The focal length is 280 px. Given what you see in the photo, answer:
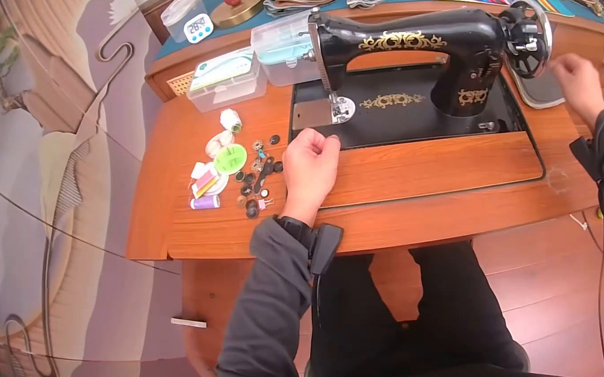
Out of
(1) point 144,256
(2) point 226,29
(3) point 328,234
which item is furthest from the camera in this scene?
(2) point 226,29

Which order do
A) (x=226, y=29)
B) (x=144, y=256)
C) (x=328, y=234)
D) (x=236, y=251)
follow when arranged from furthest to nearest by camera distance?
1. (x=226, y=29)
2. (x=144, y=256)
3. (x=236, y=251)
4. (x=328, y=234)

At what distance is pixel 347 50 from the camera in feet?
1.135

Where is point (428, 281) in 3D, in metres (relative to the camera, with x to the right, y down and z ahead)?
(0.266, 0.209, 0.532)

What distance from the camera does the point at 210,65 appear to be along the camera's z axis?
53.7cm

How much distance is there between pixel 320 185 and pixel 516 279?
3.252 feet

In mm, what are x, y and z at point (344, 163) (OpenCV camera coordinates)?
(68, -41, 438)

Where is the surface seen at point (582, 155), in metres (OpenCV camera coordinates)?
(0.377, -0.044, 0.229)

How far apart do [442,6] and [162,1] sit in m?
0.949

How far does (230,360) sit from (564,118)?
2.178 feet

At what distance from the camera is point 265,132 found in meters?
0.500

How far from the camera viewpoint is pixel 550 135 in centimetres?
32.8

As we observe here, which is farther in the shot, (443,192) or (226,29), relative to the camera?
(226,29)

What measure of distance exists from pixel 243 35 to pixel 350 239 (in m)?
0.492

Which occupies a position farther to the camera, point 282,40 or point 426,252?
point 426,252

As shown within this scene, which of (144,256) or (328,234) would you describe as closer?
(328,234)

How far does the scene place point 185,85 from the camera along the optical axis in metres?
0.647

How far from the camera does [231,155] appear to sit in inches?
19.33

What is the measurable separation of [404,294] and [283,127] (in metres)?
0.812

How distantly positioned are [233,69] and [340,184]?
31.8cm

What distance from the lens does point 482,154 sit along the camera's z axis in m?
0.365

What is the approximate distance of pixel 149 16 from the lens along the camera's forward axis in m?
0.802

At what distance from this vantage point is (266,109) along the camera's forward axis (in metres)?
0.525
